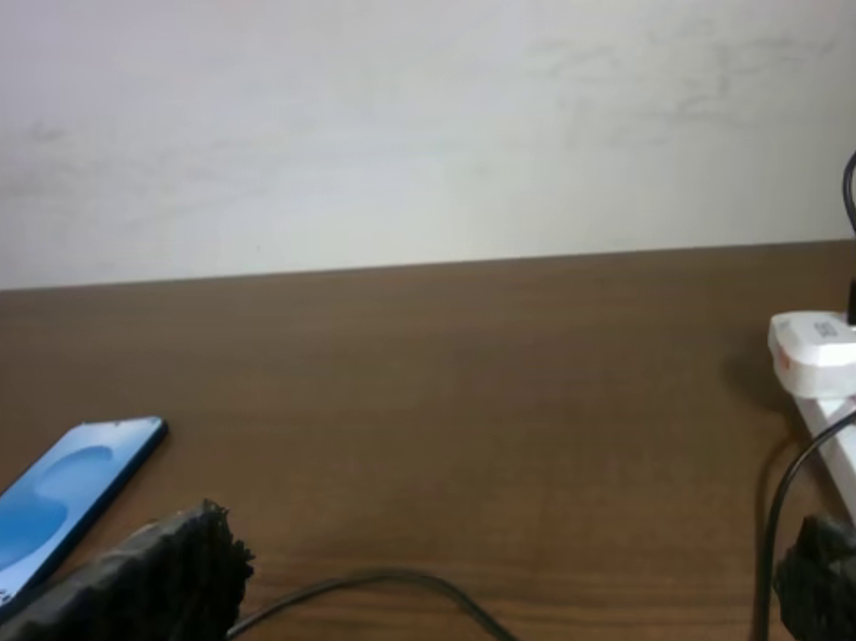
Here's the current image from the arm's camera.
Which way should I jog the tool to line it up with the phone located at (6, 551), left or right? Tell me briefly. Easy: left.
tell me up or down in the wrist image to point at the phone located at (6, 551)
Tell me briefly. Nudge it down.
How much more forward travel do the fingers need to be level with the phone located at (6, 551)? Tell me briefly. About 16.7 centimeters, forward only.
